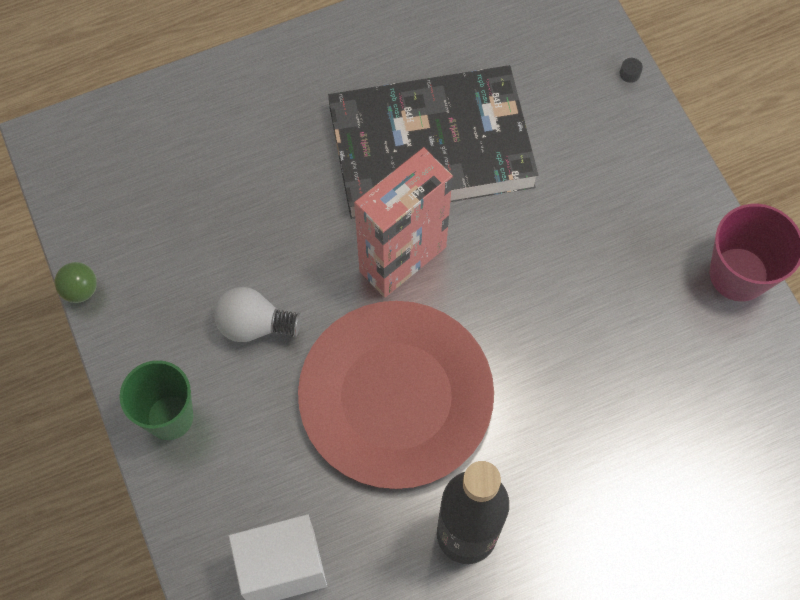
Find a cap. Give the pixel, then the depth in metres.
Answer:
[631, 70], 1.368 metres

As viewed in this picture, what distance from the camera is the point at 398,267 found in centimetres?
123.7

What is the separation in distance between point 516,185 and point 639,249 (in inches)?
5.89

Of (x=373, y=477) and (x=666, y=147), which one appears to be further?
(x=666, y=147)

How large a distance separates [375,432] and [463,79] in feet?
1.346

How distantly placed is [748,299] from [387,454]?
16.31 inches

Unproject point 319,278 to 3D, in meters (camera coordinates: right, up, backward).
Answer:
(-0.086, 0.023, -1.289)

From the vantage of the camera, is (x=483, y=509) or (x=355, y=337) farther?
(x=355, y=337)

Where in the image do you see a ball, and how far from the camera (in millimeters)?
(75, 282), 1243 millimeters

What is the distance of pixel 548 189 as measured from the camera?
1.329 meters

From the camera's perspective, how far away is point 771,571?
1176 mm

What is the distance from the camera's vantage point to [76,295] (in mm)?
1248

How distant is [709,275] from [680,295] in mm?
40

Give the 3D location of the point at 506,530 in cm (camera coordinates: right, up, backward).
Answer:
(10.5, -22.7, -119.0)

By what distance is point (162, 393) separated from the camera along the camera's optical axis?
4.025 feet

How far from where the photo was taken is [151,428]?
3.760 feet

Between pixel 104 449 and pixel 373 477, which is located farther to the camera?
pixel 104 449

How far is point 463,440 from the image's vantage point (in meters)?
1.210

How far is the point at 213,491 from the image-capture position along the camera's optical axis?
120.4 cm
